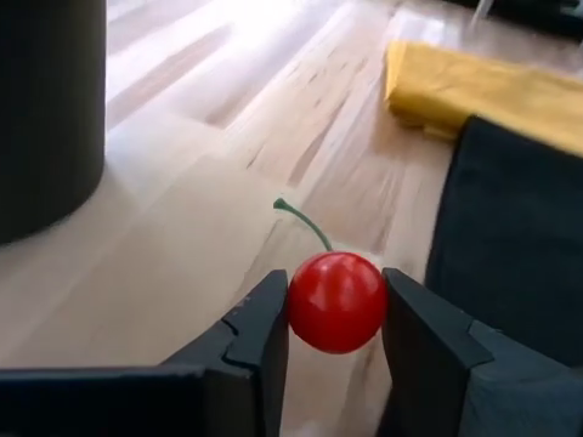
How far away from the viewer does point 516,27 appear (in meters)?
0.39

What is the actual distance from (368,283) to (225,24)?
25.7 cm

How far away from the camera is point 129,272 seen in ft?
0.43

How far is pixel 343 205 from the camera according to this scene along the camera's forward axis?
16.8 cm

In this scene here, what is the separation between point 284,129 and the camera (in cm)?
20.2

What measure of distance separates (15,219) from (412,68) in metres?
0.22

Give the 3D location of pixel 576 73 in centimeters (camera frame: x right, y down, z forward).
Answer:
(24.1, -12.3, 32.2)

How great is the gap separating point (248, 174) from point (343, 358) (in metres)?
0.09

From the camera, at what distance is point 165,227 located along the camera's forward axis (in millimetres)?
147

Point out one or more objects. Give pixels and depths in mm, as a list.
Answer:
- small red cherry (337, 301): 88 mm
- stem (309, 222): 158 mm

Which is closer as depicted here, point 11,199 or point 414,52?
point 11,199

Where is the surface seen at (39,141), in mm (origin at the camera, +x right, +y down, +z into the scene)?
(-72, -22, 114)

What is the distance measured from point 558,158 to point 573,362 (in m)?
0.11

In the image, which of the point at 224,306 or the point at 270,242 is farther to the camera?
the point at 270,242

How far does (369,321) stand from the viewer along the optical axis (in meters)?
0.09

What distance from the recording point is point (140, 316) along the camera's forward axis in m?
0.12

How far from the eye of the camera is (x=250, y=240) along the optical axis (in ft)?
0.48

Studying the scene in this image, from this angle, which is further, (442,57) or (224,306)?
(442,57)
